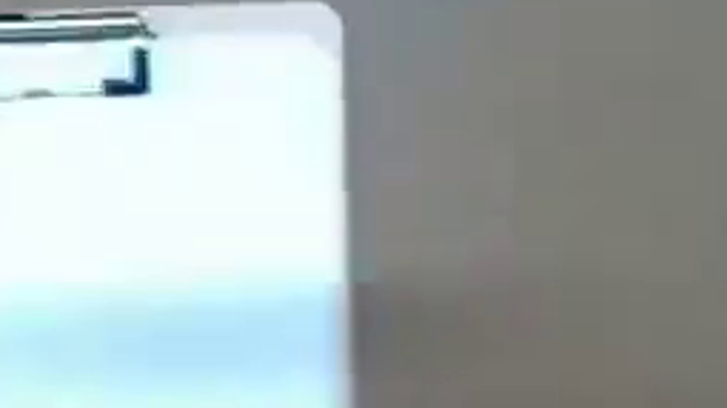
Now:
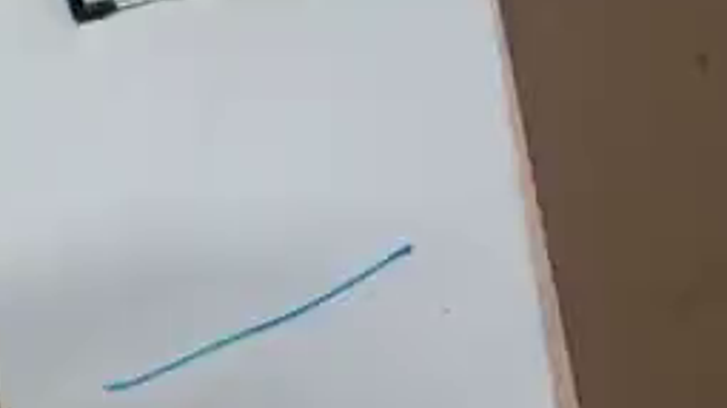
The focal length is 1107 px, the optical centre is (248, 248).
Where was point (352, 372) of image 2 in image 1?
out of view
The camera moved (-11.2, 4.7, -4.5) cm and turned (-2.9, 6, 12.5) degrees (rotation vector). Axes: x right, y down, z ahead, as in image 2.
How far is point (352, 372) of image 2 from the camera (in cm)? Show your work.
Same point in image 1: out of view, so can't triangulate
Estimated depth ≈ 43.1 cm
